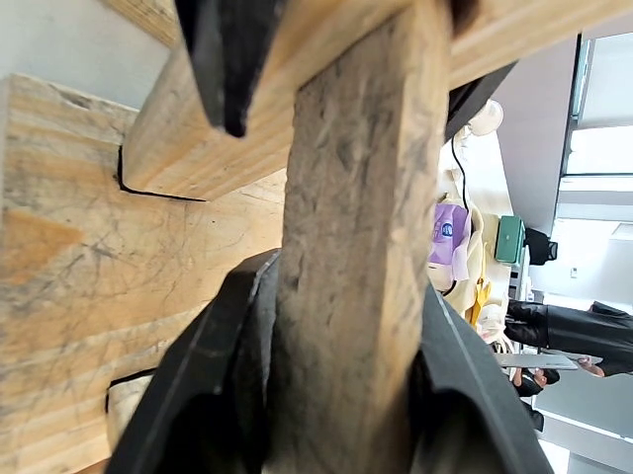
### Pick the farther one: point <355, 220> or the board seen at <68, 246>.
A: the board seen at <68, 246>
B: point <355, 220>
A

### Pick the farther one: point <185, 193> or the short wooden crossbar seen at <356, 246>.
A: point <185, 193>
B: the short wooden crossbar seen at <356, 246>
A

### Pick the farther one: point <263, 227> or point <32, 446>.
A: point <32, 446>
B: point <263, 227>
B

